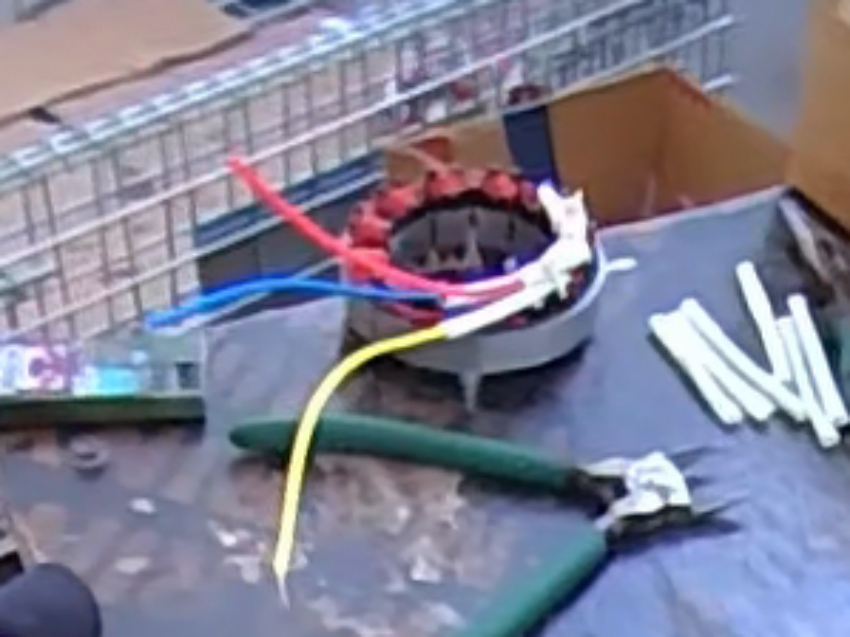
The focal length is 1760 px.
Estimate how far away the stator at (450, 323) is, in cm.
58.6
